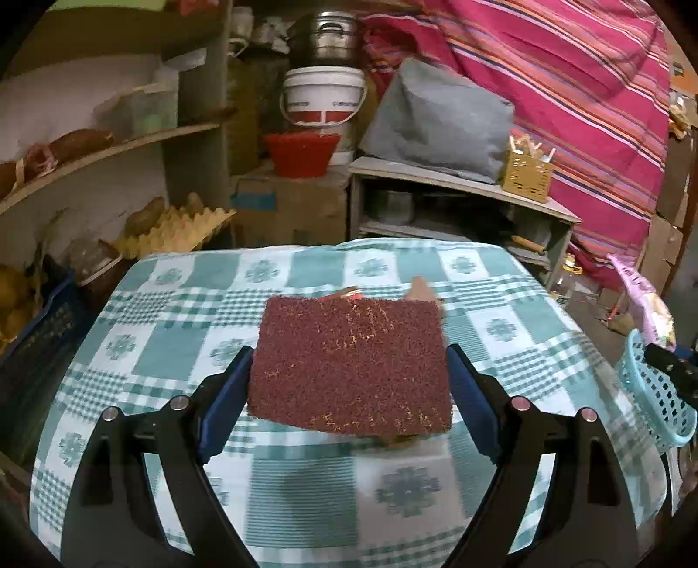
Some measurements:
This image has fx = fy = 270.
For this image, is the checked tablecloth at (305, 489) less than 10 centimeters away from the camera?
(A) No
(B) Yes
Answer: A
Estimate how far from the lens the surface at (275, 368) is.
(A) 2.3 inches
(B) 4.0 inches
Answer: B
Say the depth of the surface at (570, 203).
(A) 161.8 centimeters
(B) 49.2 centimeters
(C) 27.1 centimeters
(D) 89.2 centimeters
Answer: D
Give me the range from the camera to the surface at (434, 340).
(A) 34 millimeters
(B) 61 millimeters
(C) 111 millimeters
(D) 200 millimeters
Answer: C
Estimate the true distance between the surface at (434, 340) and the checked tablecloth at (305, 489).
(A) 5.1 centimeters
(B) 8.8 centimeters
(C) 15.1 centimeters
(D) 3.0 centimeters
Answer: C
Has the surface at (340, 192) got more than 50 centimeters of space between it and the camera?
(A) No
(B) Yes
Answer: B
